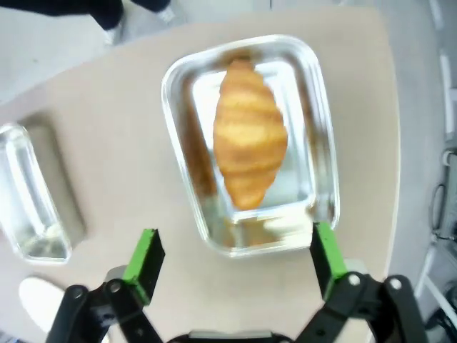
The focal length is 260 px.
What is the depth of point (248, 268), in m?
0.309
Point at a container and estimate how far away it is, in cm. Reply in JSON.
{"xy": [180, 153], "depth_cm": 21.0}
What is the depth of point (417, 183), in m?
1.103
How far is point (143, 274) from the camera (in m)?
0.106
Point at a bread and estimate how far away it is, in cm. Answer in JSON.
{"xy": [250, 146], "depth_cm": 20.9}
